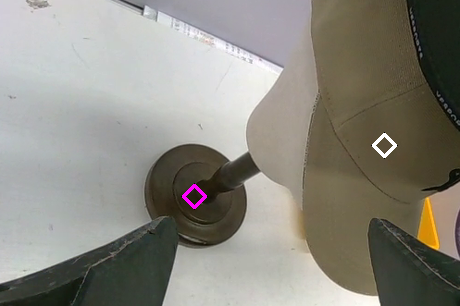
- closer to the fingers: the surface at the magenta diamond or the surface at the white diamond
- Go with the surface at the white diamond.
